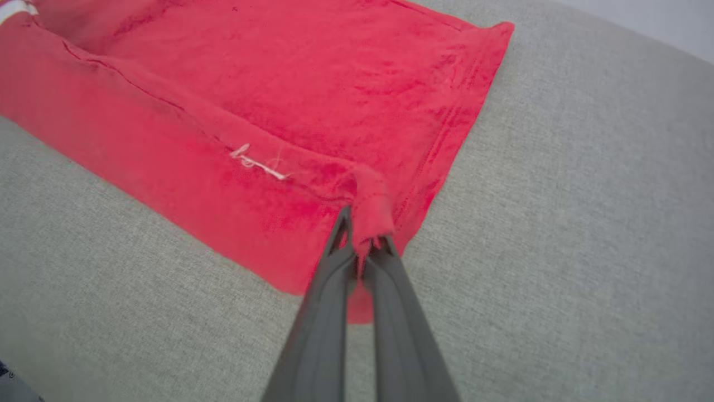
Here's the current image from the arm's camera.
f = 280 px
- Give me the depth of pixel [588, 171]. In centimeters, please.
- The camera sees pixel [588, 171] at a depth of 18.7 centimeters.
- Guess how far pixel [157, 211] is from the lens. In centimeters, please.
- Measured from the camera, pixel [157, 211] is 17.5 centimeters away.
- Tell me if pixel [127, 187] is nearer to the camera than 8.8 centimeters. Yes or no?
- no
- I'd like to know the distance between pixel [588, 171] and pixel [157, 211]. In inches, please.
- Pixel [157, 211] lies at a distance from pixel [588, 171] of about 11.5 inches.
